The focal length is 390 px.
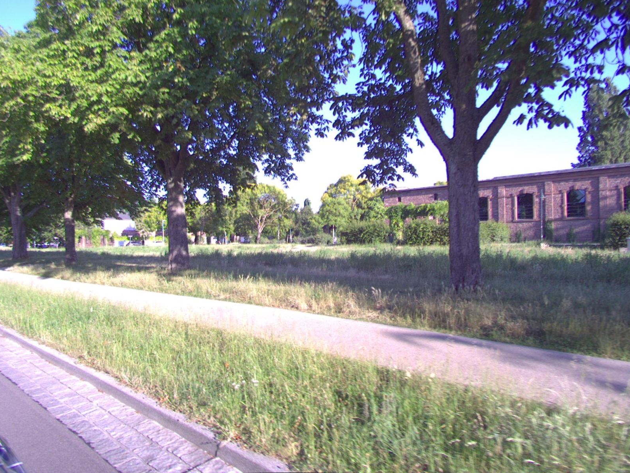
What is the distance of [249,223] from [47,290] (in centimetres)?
6141

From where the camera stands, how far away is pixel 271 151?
647 inches

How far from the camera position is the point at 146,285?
9.40 m

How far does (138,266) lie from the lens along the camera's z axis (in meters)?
12.9

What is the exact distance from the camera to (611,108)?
8314 mm

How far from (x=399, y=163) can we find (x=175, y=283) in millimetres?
6307

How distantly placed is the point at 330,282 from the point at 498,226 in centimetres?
3268

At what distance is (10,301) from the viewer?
286 inches

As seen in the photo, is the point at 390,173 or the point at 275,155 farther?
the point at 275,155

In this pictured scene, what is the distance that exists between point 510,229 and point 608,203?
27.1 ft

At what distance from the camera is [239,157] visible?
16.7m

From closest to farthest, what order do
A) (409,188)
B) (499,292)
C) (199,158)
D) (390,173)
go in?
(499,292) < (390,173) < (199,158) < (409,188)

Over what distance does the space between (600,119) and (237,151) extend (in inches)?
415

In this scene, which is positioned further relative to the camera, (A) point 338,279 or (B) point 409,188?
(B) point 409,188

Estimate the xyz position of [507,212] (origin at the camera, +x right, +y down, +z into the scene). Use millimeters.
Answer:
(20012, -2472, 42113)

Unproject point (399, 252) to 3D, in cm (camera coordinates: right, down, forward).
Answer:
(281, 52, 1339)

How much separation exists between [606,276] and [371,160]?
553cm

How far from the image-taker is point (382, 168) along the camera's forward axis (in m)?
10.7

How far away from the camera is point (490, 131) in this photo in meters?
7.28

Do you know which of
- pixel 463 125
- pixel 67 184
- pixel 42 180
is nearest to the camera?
pixel 463 125

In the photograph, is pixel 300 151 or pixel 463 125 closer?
pixel 463 125

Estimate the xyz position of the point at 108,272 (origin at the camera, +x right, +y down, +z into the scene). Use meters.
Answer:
(-6.73, 1.15, 12.48)

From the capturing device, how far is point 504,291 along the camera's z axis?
6263 mm
